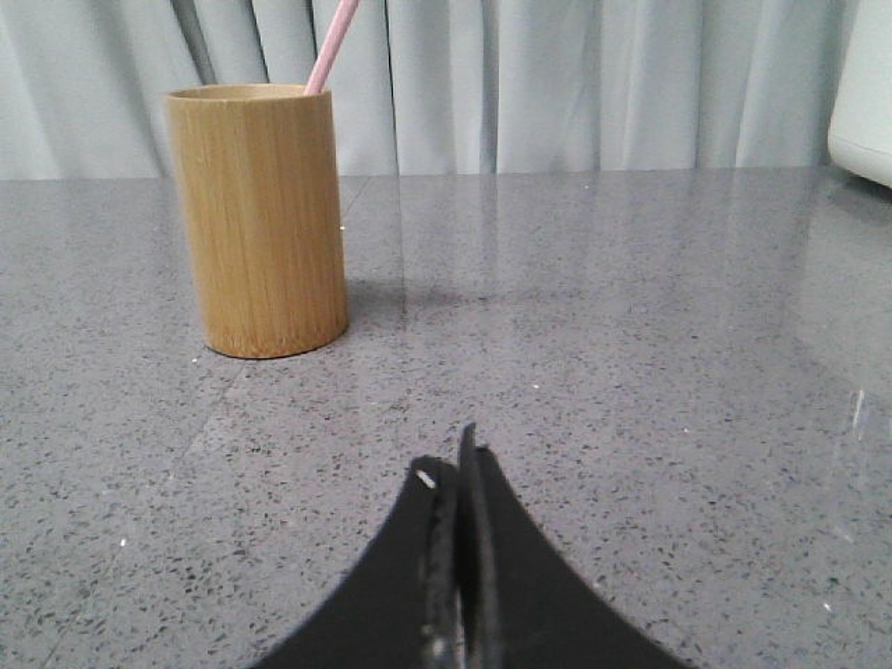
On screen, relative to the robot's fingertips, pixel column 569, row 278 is higher.
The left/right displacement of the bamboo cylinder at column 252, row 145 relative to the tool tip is 92 mm to the left.
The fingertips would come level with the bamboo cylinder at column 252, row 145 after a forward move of 228 mm.
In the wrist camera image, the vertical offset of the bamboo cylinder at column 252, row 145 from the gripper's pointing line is 34 mm up.
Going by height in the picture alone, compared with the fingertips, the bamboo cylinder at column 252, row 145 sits higher.
